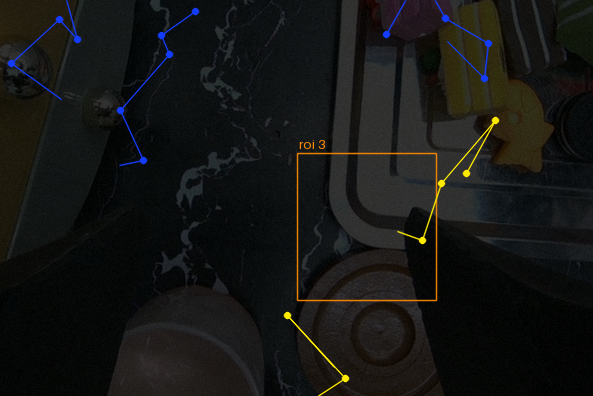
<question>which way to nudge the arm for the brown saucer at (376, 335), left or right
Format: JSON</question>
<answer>{"result": "right"}</answer>
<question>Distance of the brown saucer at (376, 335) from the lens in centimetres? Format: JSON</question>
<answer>{"result_cm": 27.5}</answer>
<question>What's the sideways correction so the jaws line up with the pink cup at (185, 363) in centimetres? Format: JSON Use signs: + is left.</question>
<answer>{"left_cm": 5.7}</answer>
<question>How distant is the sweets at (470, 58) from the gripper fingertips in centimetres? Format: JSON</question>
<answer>{"result_cm": 17.4}</answer>
